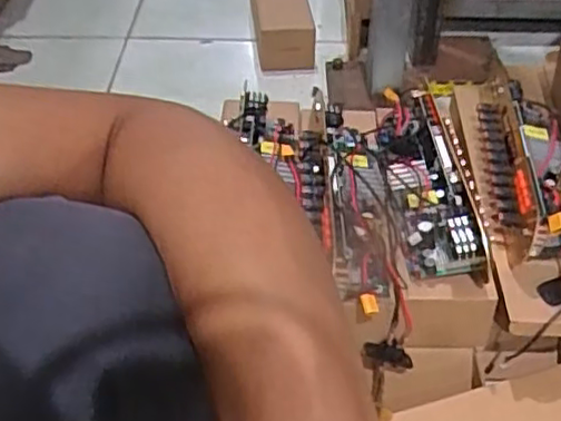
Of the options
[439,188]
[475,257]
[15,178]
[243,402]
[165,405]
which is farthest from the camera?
[439,188]

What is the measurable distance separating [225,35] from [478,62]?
1.444ft

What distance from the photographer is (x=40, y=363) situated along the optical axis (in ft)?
0.641

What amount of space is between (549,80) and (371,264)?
1.518 feet

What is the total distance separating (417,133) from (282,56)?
0.461 metres

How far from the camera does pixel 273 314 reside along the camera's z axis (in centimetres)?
18.5

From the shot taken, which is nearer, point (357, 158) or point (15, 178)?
point (15, 178)

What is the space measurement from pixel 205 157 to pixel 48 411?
0.321 feet

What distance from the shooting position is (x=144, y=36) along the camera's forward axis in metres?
1.244

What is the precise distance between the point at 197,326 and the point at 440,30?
3.702ft

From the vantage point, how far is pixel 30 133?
0.259 meters

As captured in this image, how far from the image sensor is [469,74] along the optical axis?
47.52 inches

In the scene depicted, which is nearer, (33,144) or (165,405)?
(165,405)

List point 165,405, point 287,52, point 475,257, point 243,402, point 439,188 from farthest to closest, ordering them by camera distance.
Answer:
point 287,52 > point 439,188 > point 475,257 > point 165,405 > point 243,402

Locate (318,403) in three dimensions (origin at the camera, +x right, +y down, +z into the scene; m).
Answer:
(0.008, 0.041, 0.154)

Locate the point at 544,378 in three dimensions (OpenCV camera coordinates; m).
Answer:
(0.249, 0.158, 0.666)

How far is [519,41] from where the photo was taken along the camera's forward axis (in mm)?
1244

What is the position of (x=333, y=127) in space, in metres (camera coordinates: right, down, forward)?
(0.056, -0.088, 0.758)

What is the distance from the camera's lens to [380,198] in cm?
71.8

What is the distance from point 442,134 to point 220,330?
0.603 m

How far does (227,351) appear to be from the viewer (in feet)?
0.609

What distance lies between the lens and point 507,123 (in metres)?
0.789

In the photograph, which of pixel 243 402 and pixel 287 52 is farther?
pixel 287 52
